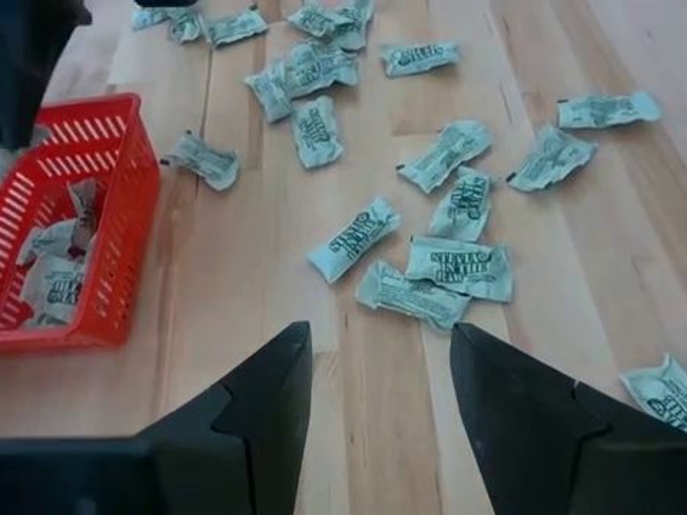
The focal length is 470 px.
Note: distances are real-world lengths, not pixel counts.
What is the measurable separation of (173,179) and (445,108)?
0.620 feet

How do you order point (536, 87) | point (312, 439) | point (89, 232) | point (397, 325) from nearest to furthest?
point (312, 439)
point (397, 325)
point (89, 232)
point (536, 87)

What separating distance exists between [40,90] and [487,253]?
9.53 inches

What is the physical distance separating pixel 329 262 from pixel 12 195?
0.709ft

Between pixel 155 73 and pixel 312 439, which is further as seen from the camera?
pixel 155 73

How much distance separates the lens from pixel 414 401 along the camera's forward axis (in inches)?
8.80

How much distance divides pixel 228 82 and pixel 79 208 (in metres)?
0.14

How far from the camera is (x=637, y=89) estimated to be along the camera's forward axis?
0.979 ft

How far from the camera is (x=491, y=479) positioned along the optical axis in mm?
84

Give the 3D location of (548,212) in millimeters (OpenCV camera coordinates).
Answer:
(117, -26, 263)

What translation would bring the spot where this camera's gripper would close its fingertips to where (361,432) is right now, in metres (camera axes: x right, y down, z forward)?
(-0.001, 0.063, 0.110)

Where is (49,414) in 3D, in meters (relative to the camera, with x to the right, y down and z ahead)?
(-0.157, 0.084, 0.243)

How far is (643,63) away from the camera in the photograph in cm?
30.9

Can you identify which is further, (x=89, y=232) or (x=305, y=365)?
(x=89, y=232)

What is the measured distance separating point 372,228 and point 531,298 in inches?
3.64

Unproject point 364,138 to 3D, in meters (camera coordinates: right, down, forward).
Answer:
(0.014, -0.079, 0.308)

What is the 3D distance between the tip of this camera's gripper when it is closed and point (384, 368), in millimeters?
129

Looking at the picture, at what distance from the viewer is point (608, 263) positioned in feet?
0.80

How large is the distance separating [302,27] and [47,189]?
0.22 meters

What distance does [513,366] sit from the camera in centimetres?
8.1

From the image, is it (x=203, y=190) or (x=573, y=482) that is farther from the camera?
(x=203, y=190)

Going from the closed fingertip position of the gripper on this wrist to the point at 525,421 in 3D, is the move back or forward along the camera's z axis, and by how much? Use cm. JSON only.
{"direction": "back", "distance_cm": 3.8}

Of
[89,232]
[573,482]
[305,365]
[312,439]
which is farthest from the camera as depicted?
[89,232]

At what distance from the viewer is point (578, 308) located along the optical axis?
0.23 metres

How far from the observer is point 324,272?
0.26 meters

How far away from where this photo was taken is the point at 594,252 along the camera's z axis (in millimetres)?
248

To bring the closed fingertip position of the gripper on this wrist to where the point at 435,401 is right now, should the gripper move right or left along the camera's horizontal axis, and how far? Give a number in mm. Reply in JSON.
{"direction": "right", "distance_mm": 35}
